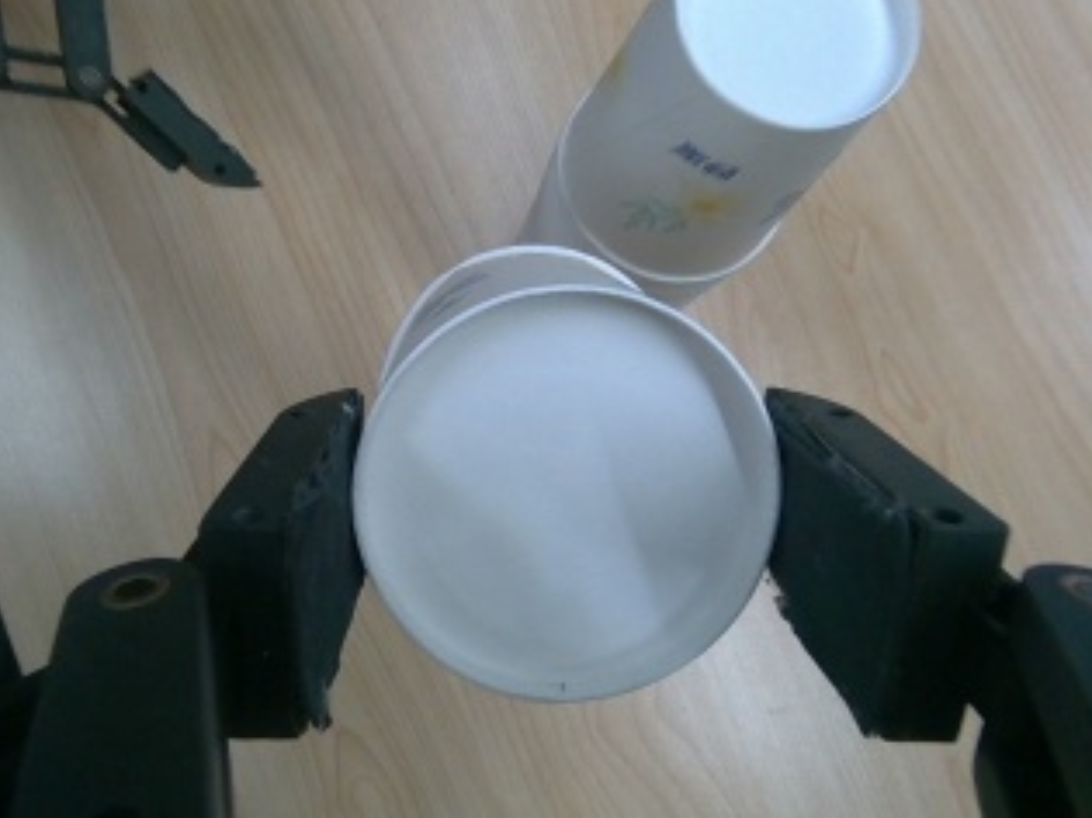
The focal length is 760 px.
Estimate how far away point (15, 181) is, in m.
0.315
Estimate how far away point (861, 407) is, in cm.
33.0
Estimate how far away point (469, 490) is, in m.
0.089
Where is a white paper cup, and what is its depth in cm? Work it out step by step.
Location: (563, 476)
Edge pixels: (355, 488), (778, 488)
Size in the image = 778 - 355 = 423 px
Actual size ~ 4.9 cm
Depth = focal length * actual size / size in the image = 760 * 4.9 / 423 = 8.8 cm
